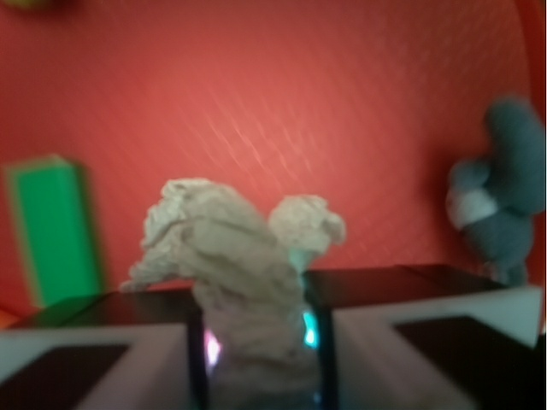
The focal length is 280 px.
What depth would a depth sensor at the camera report for pixel (429, 206)? I need it in millimeters. Answer: ~126 millimetres.
From the camera, how far is pixel (390, 179)? I need it in millimeters. Answer: ~126 millimetres.
I want to know how far pixel (202, 42) is from pixel (222, 145). I need it in millimeters. Answer: ~47 millimetres.
Camera-to-pixel (380, 96) range? I need it in millimeters. Answer: ~125 millimetres.
